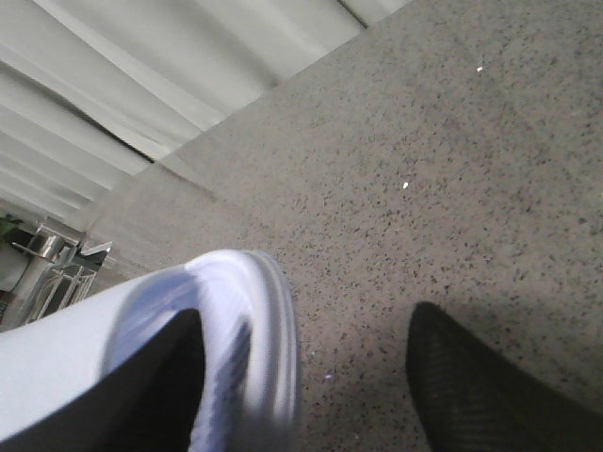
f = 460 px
From the camera's viewpoint, the farther of pixel 236,48 and pixel 93,267 is pixel 93,267.
From the lens, pixel 65,410 is about 73mm away.
Looking through the camera, pixel 342,117 is about 456mm away.
